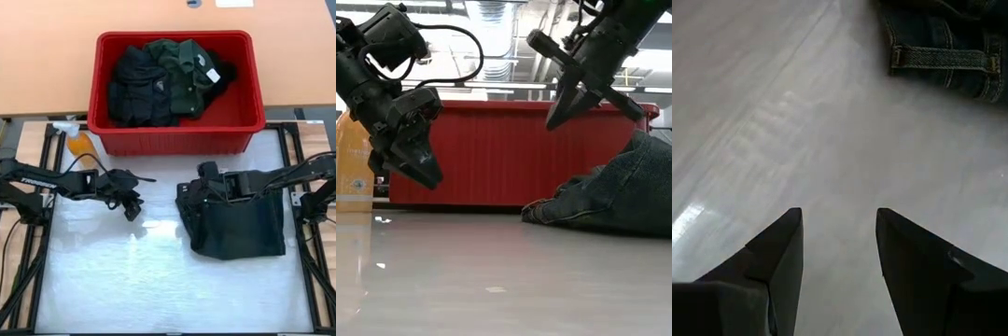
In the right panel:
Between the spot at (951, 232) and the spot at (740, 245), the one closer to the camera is the spot at (740, 245).
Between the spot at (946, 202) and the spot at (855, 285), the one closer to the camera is the spot at (855, 285).
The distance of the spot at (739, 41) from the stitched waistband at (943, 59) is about 0.128m.
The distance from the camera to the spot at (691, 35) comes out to 0.172m.
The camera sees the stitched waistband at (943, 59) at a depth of 0.195m.
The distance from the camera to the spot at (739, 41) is 0.182m.
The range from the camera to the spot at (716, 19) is 0.181m.
